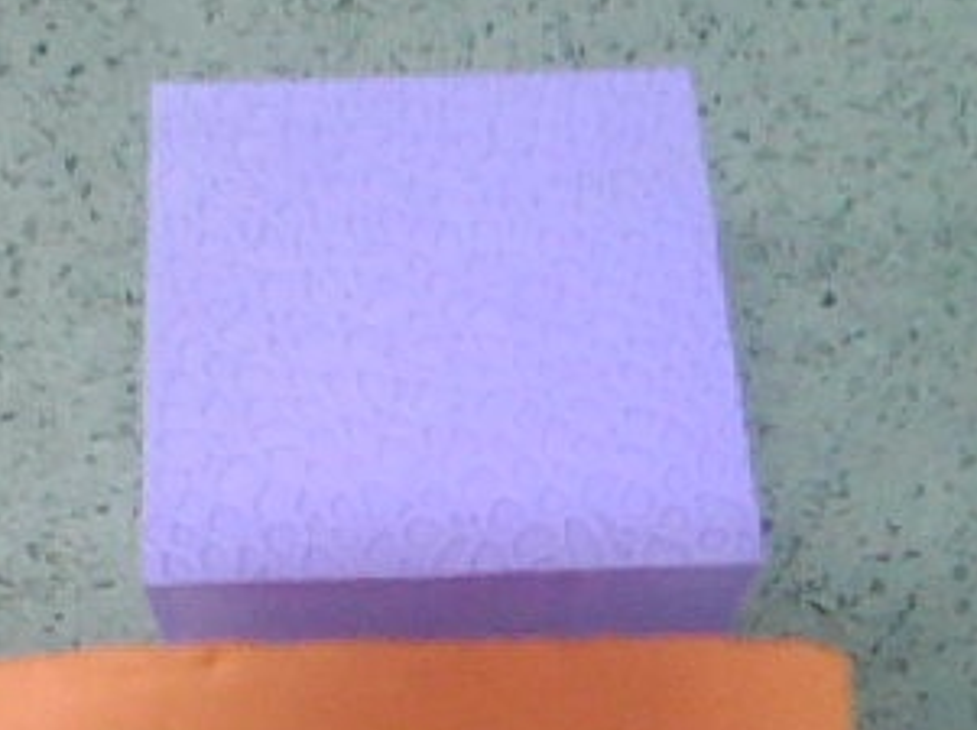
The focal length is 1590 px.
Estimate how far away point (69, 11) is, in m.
0.257
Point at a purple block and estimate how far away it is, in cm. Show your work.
Position in the image: (443, 400)
Opposite edges: (149, 363), (733, 349)
Size in the image = √((733 − 149)² + (363 − 349)²) = 584 px
Physical size ≈ 5.9 cm
Depth = focal length × physical size / size in the image = 1590 × 5.9 / 584 = 16.1 cm
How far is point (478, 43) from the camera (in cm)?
25.4
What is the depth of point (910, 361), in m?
0.230
